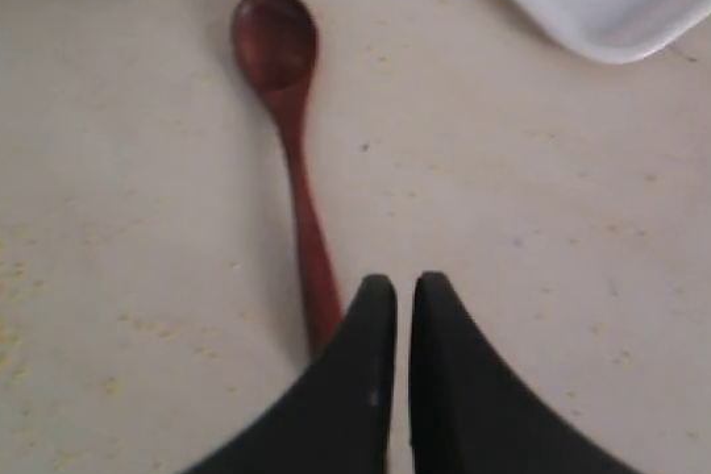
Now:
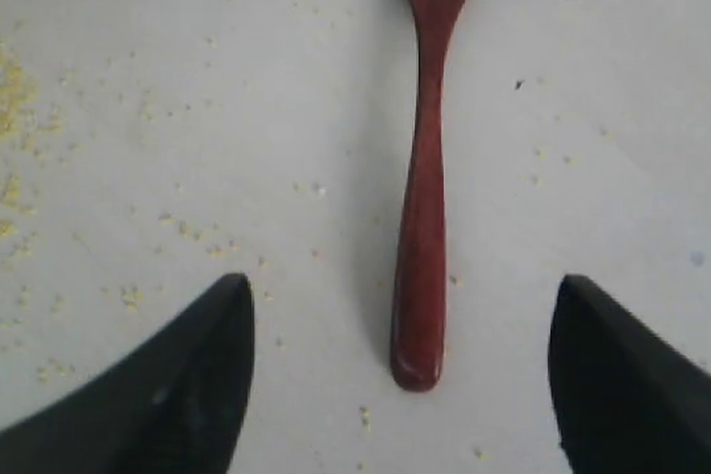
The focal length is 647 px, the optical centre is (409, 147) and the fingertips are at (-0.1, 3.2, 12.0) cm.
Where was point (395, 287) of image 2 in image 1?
[304, 320]
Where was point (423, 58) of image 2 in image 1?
[287, 146]
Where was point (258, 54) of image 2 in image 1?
[164, 175]
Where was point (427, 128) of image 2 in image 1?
[301, 197]
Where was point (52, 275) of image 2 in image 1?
[46, 386]
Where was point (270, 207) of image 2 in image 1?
[201, 289]
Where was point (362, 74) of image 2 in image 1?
[245, 170]
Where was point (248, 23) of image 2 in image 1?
[150, 154]
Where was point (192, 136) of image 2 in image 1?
[129, 251]
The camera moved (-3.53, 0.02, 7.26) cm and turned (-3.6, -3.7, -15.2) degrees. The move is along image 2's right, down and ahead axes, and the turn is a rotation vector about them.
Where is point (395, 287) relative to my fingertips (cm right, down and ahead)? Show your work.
Match in image 1: (304, 320)
Lens distortion: small
With the camera's turn undone = (304, 320) rotated by (3.6, 3.7, 15.2) degrees = (312, 249)
Disparity in x = 312 - 395 = -83 px
Pixels from centre = 312 - 409 = -97 px
Depth = (focal length · move right - pixels from centre · move ahead) / disparity = (647 · (-3.53) - (-97) · 7.26) / (-83) = (-2283.91 - (-704.22)) / (-83) = -1579.69 / (-83) = 19.0 cm
Right of the camera = (x - centre x) · depth / focal length = (395 - 409) · 19.0 / 647 = -0.4 cm
Down from the camera = (y - centre y) · depth / focal length = (287 - 147) · 19.0 / 647 = 4.1 cm
From the fingertips = (right, down, depth) - fingertips = (-0.4, 4.1, 19.0) - (-0.1, 3.2, 12.0) = (-0.3, 0.9, 7.0) cm
Would the fingertips close on that exact spot? no
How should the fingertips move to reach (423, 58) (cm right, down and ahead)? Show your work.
Match in image 1: (287, 146)
Lens distortion: small
With the camera's turn undone = (287, 146) rotated by (3.6, 3.7, 15.2) degrees = (339, 80)
Disparity in x = 339 - 423 = -84 px
Pixels from centre = 339 - 409 = -70 px
Depth = (focal length · move right - pixels from centre · move ahead) / disparity = (647 · (-3.53) - (-70) · 7.26) / (-84) = (-2283.91 - (-508.2)) / (-84) = -1775.71 / (-84) = 21.1 cm
Right of the camera = (x - centre x) · depth / focal length = (423 - 409) · 21.1 / 647 = 0.5 cm
Down from the camera = (y - centre y) · depth / focal length = (58 - 147) · 21.1 / 647 = -2.9 cm
From the fingertips = (right, down, depth) - fingertips = (0.5, -2.9, 21.1) - (-0.1, 3.2, 12.0) = (0.6, -6.1, 9.1) cm
Would the fingertips close on that exact spot? no
